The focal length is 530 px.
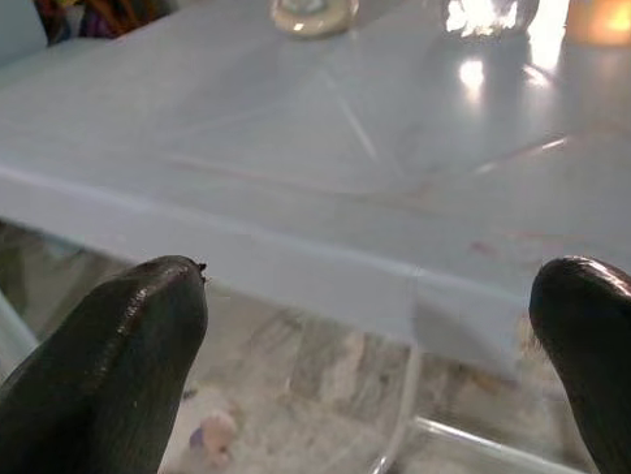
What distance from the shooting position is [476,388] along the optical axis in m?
0.97

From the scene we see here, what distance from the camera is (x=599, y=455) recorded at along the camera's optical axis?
0.08 m

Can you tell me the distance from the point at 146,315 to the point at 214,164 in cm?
18.7

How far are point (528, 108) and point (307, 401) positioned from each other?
2.777 ft

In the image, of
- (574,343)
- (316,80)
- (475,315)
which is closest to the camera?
(574,343)

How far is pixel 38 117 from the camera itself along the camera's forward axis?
0.33 m

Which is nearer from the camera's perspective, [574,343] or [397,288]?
[574,343]

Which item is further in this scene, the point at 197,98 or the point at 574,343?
the point at 197,98

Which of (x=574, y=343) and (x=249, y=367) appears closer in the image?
(x=574, y=343)

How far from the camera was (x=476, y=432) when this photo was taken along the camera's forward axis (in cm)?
90.2

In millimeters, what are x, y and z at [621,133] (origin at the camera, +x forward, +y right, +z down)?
(232, 136, -46)

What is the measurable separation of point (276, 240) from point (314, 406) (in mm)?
852

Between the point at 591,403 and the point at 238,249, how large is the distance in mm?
156

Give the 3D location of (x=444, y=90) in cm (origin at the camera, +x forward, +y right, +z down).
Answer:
(29.0, 7.0, -7.9)

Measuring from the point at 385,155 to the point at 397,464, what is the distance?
2.532 feet

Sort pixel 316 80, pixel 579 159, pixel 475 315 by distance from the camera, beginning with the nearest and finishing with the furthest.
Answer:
pixel 475 315 → pixel 579 159 → pixel 316 80

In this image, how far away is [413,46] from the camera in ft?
1.14

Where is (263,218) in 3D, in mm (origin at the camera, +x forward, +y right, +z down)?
(217, -21, -7)

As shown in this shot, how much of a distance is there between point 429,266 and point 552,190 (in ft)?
0.21

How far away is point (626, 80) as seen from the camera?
0.27 metres

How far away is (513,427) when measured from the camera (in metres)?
0.90

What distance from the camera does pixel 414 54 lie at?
0.34 m

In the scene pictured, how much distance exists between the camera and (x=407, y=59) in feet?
1.09
